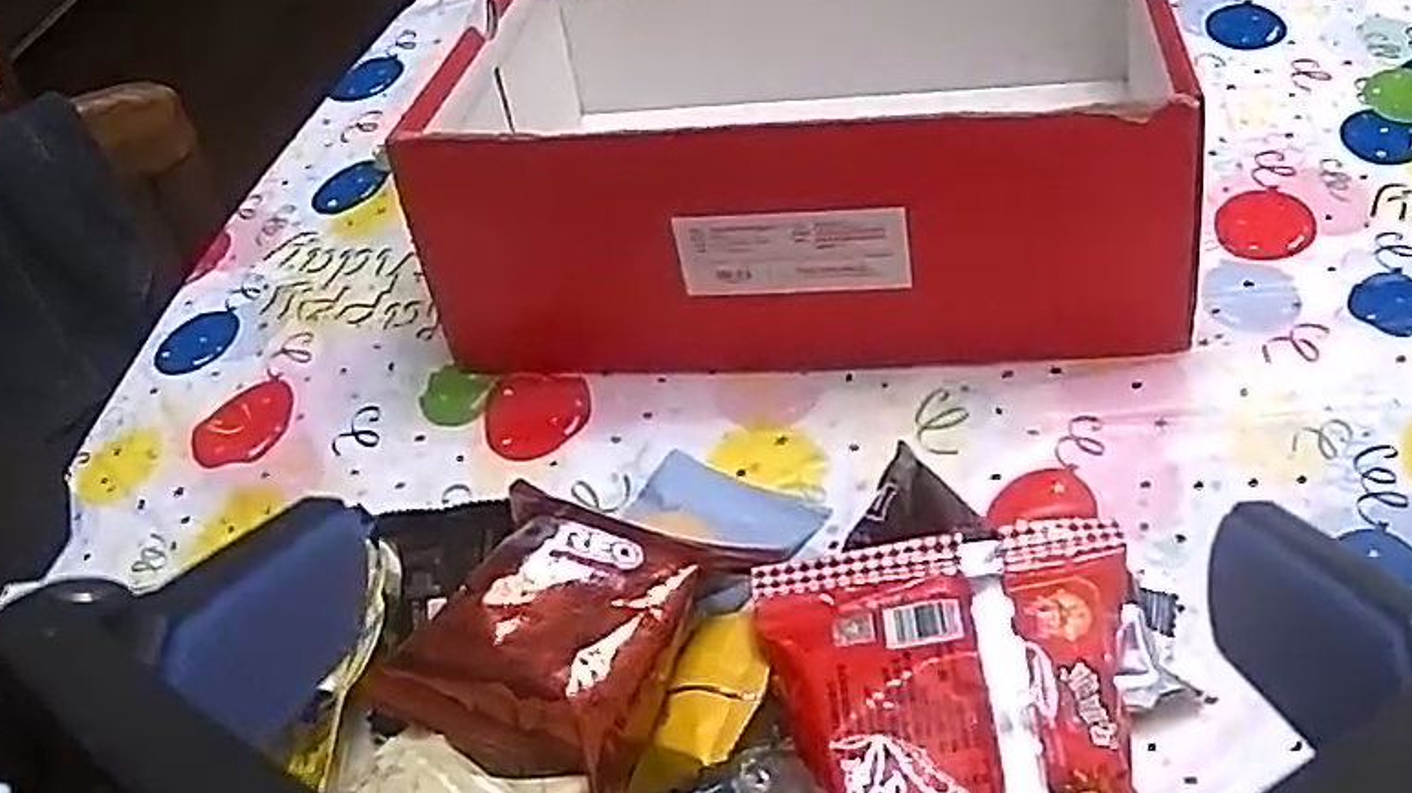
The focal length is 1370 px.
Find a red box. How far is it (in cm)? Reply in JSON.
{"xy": [808, 125], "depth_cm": 44.1}
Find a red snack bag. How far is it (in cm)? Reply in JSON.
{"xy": [940, 678], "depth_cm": 32.8}
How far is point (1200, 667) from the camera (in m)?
0.368
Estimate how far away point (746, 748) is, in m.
0.359
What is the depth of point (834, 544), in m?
0.432
